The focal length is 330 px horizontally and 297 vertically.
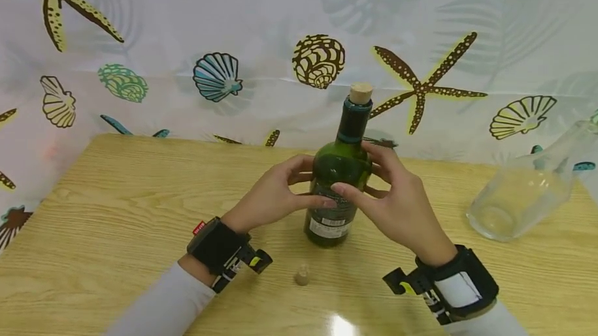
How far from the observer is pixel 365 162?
40.5 centimetres

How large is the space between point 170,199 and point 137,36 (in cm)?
30.7

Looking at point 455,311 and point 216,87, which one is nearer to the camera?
point 455,311

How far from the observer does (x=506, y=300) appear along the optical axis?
1.636ft

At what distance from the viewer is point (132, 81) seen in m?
0.566

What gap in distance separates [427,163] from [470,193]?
4.16 inches

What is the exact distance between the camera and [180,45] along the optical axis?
505 mm

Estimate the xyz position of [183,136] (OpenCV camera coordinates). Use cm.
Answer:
(-24.2, -7.4, 67.5)

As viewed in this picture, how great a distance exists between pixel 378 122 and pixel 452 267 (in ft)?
1.113

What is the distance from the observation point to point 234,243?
0.382 metres

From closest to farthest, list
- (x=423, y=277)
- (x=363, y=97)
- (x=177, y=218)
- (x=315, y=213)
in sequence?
(x=363, y=97), (x=423, y=277), (x=315, y=213), (x=177, y=218)

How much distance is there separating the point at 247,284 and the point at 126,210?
0.853 ft

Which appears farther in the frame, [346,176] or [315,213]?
[315,213]

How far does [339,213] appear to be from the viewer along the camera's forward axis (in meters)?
0.445

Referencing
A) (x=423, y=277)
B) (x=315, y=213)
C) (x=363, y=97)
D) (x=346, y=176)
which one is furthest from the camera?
(x=315, y=213)

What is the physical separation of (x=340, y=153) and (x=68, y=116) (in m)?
0.528

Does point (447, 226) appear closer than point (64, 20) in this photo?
No

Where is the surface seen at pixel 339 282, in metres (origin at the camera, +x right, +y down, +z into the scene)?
(0.059, 0.187, 0.498)

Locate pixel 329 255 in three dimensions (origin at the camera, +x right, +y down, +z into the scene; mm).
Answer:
(48, 154, 535)

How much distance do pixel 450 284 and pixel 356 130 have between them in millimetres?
190

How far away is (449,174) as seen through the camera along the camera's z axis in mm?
666

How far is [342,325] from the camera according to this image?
1.489 feet

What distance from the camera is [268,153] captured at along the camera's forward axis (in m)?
0.678
